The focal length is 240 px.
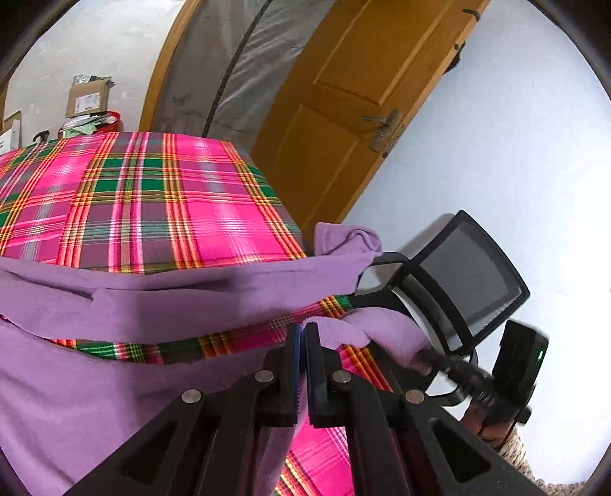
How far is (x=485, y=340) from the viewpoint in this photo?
699mm

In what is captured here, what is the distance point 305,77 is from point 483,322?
153.7 cm

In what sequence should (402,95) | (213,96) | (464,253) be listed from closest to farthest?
(402,95) → (464,253) → (213,96)

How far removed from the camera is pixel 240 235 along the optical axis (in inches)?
11.71

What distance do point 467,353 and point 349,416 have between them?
2.998ft

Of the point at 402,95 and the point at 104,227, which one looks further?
the point at 402,95

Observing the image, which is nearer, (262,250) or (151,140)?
(262,250)

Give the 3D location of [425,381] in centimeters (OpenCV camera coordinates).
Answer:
(44.4, 41.4, 69.9)

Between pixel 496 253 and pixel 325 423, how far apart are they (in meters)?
0.91

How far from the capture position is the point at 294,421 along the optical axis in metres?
0.07

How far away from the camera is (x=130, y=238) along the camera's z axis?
20.8cm

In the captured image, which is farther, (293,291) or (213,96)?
(213,96)

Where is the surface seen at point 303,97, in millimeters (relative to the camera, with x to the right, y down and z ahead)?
(1, -955, 1062)

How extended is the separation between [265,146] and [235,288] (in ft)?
4.88

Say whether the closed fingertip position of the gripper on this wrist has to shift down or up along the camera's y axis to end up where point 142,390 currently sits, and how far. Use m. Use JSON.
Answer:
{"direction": "down", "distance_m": 0.052}

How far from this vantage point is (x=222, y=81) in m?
1.04

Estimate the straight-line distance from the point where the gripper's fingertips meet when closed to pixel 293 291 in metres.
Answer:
0.10

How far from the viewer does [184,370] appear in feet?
0.48

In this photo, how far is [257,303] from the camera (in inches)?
7.79

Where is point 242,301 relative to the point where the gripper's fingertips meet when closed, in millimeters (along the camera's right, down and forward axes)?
(-50, -7, 59)

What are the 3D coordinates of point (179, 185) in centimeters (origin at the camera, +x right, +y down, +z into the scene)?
(-19.0, -12.7, 30.7)

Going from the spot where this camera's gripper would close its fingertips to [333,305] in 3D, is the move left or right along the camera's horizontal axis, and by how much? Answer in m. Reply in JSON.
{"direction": "right", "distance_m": 0.037}

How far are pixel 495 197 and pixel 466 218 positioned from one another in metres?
0.16

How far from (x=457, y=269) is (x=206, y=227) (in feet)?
2.79

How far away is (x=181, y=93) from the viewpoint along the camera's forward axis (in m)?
0.97

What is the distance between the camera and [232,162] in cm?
42.6

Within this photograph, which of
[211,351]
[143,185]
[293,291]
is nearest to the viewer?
[211,351]
